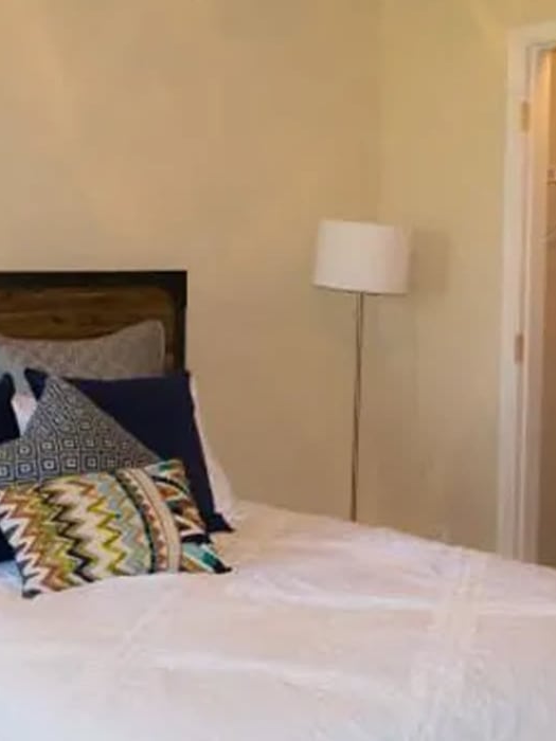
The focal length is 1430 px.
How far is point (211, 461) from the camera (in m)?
3.811
